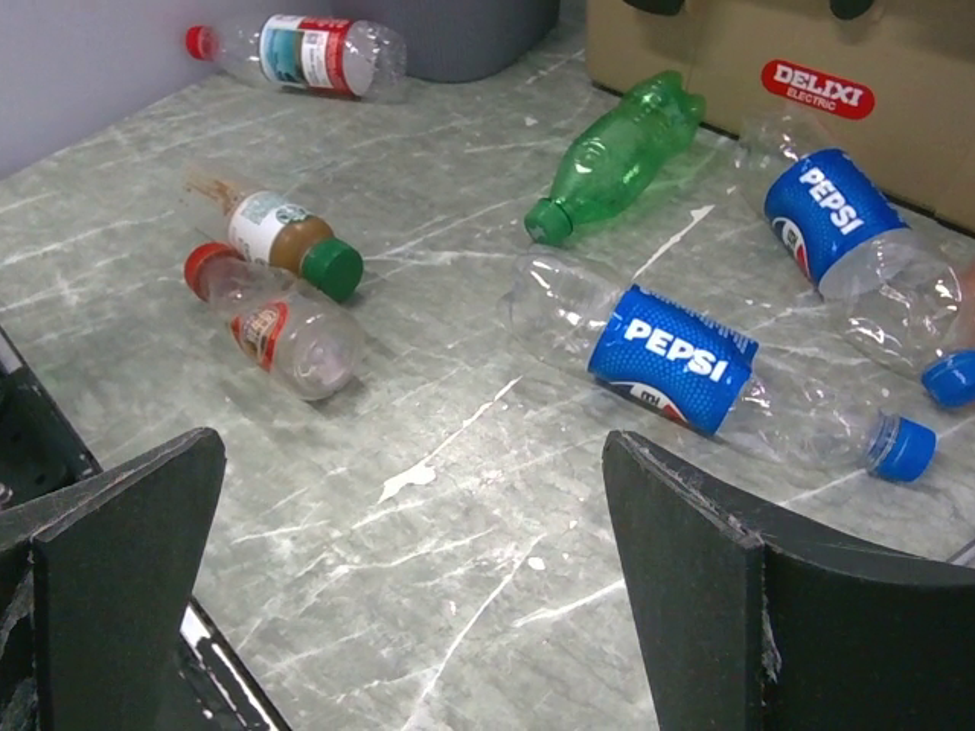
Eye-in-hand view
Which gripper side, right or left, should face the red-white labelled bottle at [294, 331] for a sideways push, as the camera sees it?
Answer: left
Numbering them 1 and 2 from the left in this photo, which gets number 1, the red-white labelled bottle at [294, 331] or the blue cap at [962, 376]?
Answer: the red-white labelled bottle
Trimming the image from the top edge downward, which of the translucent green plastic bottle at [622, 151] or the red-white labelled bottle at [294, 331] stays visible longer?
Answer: the red-white labelled bottle
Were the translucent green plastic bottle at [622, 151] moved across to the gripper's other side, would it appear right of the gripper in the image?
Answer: no
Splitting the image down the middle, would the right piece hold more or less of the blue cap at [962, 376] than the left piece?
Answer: more
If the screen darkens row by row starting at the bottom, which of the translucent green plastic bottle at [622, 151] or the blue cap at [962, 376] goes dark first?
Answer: the blue cap
